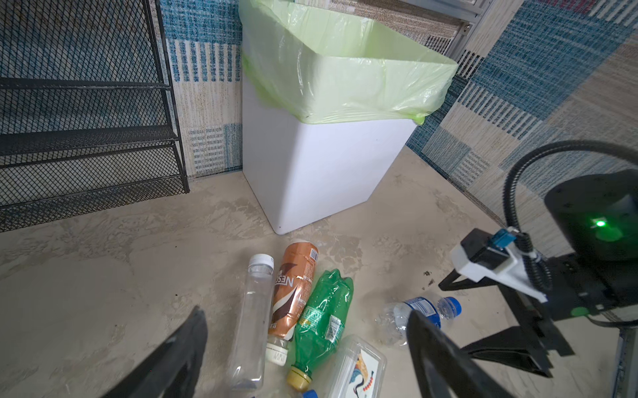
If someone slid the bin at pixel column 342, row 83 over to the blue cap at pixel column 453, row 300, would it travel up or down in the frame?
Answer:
Down.
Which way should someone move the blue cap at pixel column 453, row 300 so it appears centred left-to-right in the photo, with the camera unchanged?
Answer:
Left.
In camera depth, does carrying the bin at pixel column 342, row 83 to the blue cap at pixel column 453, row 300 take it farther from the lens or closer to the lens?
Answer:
Farther.
